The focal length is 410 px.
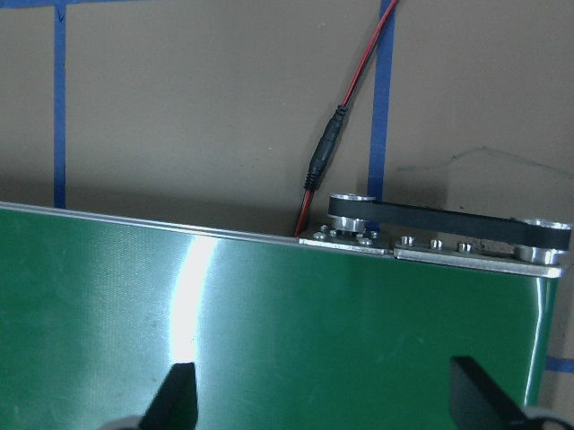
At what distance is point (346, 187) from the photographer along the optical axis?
0.279 m

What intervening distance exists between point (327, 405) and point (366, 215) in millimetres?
106

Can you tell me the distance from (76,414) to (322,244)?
190 millimetres

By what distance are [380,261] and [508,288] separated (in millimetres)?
61

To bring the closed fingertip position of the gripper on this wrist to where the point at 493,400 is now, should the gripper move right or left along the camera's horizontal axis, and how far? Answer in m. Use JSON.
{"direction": "right", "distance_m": 0.045}

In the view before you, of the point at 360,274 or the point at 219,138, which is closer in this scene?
the point at 360,274

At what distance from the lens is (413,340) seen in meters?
0.212

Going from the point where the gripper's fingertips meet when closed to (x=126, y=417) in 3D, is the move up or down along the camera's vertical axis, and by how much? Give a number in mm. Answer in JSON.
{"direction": "down", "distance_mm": 64}

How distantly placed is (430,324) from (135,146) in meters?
0.235

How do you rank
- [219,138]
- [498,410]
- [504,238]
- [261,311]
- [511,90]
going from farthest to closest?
[219,138]
[511,90]
[261,311]
[504,238]
[498,410]

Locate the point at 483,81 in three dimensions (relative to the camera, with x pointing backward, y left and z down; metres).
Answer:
(-0.257, -0.119, -0.081)

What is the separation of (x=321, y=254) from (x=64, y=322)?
0.546ft

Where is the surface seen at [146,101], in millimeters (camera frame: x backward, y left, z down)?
(-302, 106, -81)

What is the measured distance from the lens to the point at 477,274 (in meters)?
0.202

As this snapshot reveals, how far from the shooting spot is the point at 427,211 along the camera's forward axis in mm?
215

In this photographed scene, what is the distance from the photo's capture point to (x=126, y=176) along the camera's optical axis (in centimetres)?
31.0

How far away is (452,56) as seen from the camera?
0.259 m

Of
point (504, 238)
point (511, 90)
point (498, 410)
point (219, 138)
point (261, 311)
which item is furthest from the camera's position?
point (219, 138)

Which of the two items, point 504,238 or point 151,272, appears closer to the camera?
point 504,238

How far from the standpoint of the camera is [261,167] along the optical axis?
289 millimetres

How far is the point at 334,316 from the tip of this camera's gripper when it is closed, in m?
0.061

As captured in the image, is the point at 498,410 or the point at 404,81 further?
the point at 404,81

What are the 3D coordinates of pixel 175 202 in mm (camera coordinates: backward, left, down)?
(-304, 86, -7)

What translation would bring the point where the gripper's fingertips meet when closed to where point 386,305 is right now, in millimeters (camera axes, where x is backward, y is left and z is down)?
(-53, -37, -12)

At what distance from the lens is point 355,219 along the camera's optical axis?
23.6 centimetres

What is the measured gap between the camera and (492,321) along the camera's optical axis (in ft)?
0.667

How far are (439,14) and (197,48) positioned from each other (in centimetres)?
16.2
